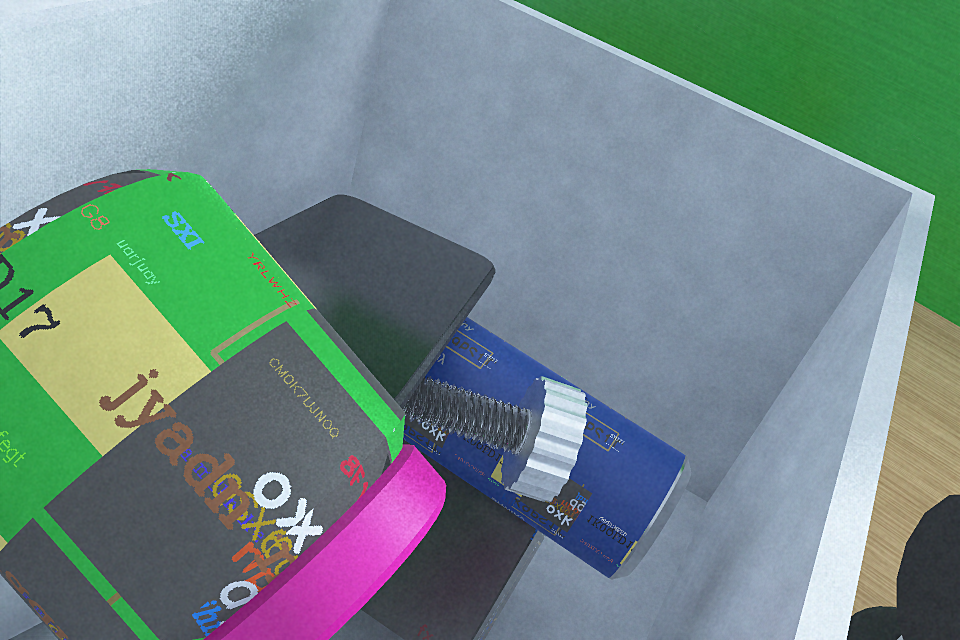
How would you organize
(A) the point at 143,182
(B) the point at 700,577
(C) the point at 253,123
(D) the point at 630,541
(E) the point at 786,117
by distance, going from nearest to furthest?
(A) the point at 143,182, (D) the point at 630,541, (B) the point at 700,577, (C) the point at 253,123, (E) the point at 786,117

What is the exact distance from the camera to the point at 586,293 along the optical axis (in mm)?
494

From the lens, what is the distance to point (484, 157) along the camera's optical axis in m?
0.487

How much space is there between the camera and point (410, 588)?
0.341m

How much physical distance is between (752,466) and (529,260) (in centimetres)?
17.3

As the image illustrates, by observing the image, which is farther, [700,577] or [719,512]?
[719,512]

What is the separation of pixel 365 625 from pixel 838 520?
250 millimetres

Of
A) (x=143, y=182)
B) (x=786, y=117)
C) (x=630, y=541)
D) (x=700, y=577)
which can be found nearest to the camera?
(x=143, y=182)

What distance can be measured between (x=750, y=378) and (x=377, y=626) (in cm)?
23.2

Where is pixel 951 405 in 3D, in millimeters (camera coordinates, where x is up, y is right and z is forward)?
(-67, 370, 683)

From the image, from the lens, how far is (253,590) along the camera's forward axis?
15.5cm

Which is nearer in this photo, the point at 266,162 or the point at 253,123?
the point at 253,123

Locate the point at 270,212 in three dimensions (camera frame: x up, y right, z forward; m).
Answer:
(0.059, -0.114, 0.474)

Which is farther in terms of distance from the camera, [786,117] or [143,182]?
[786,117]

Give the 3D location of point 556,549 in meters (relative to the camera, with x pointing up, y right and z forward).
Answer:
(-0.121, 0.040, 0.458)

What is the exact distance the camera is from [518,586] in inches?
17.07

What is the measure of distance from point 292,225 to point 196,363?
0.169 m

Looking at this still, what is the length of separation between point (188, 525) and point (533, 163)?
0.354m

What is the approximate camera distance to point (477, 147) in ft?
1.596

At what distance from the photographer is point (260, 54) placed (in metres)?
0.397

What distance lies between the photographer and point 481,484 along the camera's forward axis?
317 millimetres

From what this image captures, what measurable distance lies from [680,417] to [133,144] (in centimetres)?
32.2

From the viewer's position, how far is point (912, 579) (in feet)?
1.286
